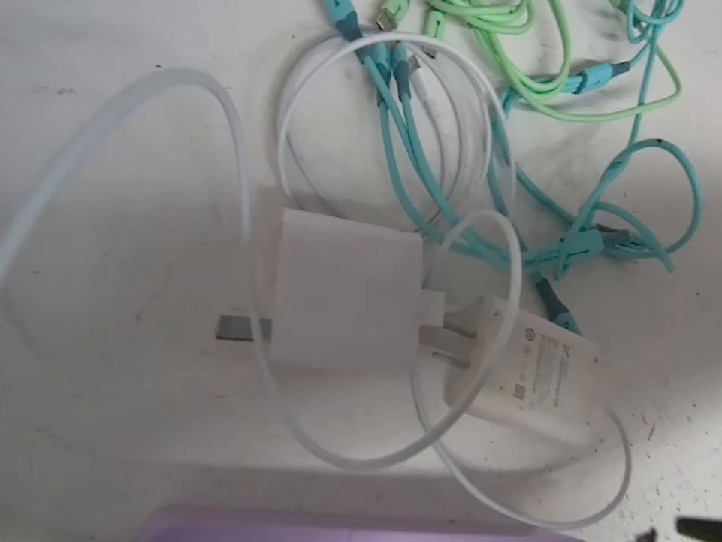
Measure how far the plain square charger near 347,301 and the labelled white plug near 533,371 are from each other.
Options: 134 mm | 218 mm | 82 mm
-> 82 mm
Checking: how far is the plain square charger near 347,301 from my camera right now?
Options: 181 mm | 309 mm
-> 181 mm
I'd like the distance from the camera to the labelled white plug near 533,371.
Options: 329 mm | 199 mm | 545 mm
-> 199 mm
